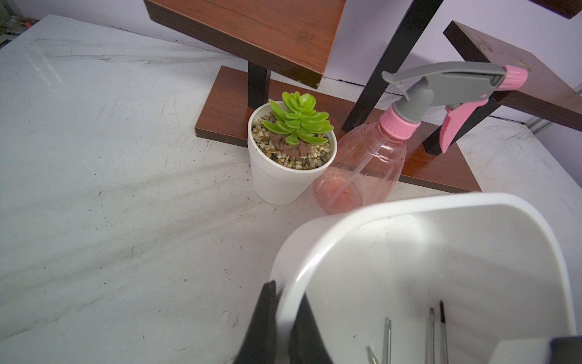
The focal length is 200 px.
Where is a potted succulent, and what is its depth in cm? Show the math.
Pixel: (292, 137)
Endpoints: (249, 152), (336, 141)
Size in the image = √((336 - 249)² + (152 - 141)²) = 88 px
True size ≈ 9.0 cm
Distance = focal length · true size / size in the image = 200 · 9.0 / 88 = 20.5 cm
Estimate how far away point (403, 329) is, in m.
0.157
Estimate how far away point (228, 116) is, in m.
0.295
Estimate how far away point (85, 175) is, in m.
0.221
